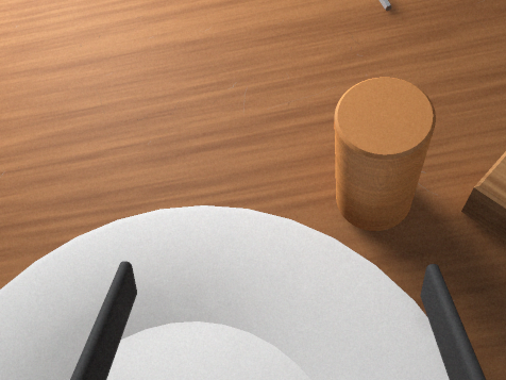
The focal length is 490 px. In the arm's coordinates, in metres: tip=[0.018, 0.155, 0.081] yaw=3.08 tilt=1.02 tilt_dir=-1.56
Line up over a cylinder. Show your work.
Cylinder: pixel (381, 150)
Where the gripper would land, going straight down: (298, 329)
Error right in the picture ≈ 0.034 m
Error up in the picture ≈ 0.049 m
Picture right, in the arm's axes = (cos(yaw), sin(yaw)) = (cos(3.08), sin(3.08)) = (-0.998, 0.062)
Picture up, in the arm's axes = (-sin(yaw), cos(yaw)) = (-0.062, -0.998)
Move = error right × picture right + error up × picture up = 0.034 × (-0.998, 0.062) + 0.049 × (-0.062, -0.998) = (-0.037, -0.047) m
Target = tip + move = (0.018, 0.155) + (-0.037, -0.047) = (-0.019, 0.108) m
Distance to move = √((-0.037)² + (-0.047)²) = 0.060 m
Lined up to begin with (within 0.02 m)? 0.060 ≥ 0.02, so no
